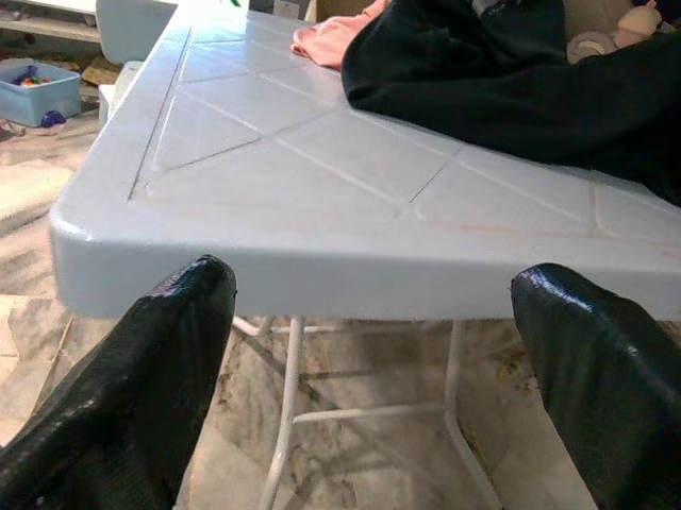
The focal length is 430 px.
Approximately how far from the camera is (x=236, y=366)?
0.998 meters

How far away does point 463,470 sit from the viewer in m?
0.906

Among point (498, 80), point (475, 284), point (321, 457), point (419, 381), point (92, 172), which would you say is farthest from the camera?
point (419, 381)

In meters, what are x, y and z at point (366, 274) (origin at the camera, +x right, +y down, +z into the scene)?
(0.012, 0.010, 0.206)

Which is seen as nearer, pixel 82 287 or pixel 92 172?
pixel 82 287

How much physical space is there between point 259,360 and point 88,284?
2.902 ft

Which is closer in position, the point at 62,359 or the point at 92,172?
the point at 92,172

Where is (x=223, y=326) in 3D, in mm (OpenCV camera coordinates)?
(-26, 16, 96)

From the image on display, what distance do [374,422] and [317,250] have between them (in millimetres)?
851

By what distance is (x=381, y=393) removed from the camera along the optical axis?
40.08 inches

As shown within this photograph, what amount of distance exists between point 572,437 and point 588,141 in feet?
1.288

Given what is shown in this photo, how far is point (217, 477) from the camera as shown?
2.651 feet

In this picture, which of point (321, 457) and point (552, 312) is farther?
point (321, 457)

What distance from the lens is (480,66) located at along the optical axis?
1.372 feet

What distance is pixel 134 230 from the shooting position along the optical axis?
0.567 feet

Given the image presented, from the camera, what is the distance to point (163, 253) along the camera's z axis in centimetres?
17.7

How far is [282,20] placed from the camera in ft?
2.551

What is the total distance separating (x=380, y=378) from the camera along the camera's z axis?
105.2 centimetres

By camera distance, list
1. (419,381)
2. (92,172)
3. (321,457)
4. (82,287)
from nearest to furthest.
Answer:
(82,287) < (92,172) < (321,457) < (419,381)

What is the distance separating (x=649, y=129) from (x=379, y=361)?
2.714 feet

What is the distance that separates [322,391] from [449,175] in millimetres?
782

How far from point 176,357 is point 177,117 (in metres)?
0.259

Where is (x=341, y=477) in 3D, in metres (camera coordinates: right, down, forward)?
(-0.001, 0.445, 0.851)
